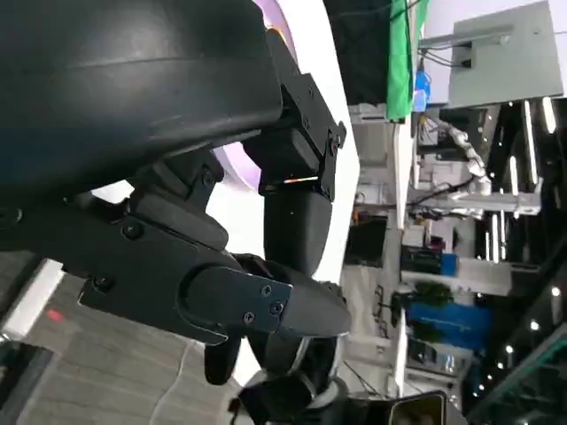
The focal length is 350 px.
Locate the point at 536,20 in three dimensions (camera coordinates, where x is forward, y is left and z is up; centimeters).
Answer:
(127.8, -91.9, 71.9)

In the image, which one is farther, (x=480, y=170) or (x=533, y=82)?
(x=480, y=170)

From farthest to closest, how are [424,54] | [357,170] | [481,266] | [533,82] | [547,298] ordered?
[481,266] → [547,298] → [424,54] → [533,82] → [357,170]

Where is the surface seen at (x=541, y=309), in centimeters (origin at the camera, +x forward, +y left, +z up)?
(369.5, -271.6, -103.0)

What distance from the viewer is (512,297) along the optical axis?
14.012 feet

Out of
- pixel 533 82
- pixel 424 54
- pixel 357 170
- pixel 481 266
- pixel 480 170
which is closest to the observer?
pixel 357 170

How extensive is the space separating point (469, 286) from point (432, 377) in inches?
50.53

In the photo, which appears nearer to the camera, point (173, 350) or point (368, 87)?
point (368, 87)

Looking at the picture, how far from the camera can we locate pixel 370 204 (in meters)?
2.287

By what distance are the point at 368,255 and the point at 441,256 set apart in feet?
8.640

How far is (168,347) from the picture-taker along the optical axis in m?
1.413

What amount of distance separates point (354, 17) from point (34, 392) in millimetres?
1217

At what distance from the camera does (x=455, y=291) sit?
14.820 feet

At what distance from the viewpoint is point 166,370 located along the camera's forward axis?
4.597 ft

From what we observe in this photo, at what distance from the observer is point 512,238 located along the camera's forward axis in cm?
434.9

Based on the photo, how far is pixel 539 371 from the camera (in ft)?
12.308

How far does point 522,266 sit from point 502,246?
0.310m

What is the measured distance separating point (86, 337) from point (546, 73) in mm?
1735

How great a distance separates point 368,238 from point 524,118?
11.122 ft

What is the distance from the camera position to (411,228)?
474.7 cm

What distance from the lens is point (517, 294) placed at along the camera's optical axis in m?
4.199

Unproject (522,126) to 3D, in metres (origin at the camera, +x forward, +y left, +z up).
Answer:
(4.450, -3.015, 1.136)

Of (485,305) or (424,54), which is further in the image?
(485,305)
